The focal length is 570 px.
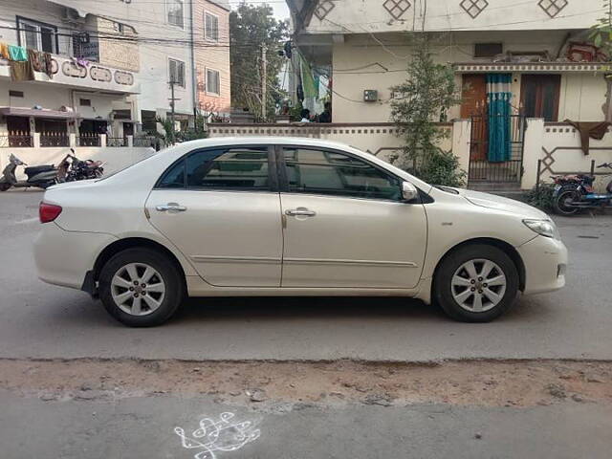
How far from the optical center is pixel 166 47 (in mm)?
30188

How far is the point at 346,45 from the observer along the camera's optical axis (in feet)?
48.1

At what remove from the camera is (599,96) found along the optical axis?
14586 millimetres

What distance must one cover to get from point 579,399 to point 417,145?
31.7 feet

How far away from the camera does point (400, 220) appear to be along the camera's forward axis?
4.92 meters

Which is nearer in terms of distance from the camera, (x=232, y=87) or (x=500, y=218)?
(x=500, y=218)

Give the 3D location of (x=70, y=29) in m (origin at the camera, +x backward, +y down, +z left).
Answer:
(-24.72, -8.66, 10.19)

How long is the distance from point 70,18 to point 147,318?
937 inches

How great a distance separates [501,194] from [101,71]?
1883cm

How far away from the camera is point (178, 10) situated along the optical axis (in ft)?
100

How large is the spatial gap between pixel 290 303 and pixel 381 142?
27.1ft

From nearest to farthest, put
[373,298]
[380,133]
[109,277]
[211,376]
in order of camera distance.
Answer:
[211,376]
[109,277]
[373,298]
[380,133]

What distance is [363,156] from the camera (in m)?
5.09

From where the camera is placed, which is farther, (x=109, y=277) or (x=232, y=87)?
(x=232, y=87)

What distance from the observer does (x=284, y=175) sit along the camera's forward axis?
503 centimetres

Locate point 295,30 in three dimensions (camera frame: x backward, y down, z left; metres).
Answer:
(-14.66, -5.11, 0.28)

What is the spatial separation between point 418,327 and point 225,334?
5.52 ft

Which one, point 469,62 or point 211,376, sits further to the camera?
point 469,62

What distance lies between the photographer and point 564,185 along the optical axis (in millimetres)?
11977

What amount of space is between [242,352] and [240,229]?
3.40 ft

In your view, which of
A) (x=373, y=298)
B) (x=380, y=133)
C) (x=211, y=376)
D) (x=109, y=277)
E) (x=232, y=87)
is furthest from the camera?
(x=232, y=87)

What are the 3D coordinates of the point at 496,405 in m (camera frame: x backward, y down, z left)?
(-3.63, 1.12, -1.21)

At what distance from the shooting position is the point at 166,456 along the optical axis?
3080 millimetres
